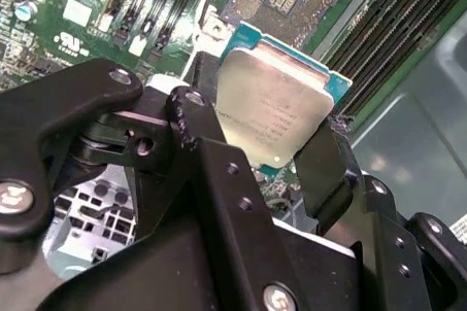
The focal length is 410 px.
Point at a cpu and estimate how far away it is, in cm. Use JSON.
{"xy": [275, 112], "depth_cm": 14.7}
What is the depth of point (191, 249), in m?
0.071
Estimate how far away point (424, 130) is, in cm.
21.7
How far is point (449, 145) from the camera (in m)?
0.196
